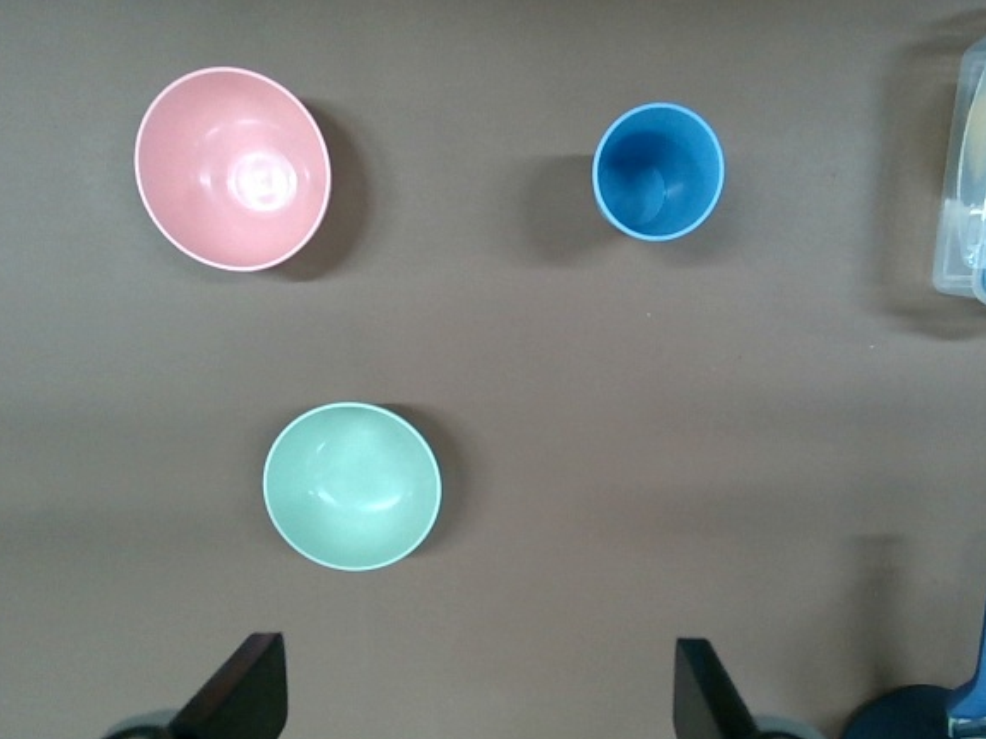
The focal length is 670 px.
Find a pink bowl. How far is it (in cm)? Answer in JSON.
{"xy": [230, 153], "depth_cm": 49.0}
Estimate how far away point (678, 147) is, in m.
0.460
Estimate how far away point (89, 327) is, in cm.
52.7
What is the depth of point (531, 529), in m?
0.571
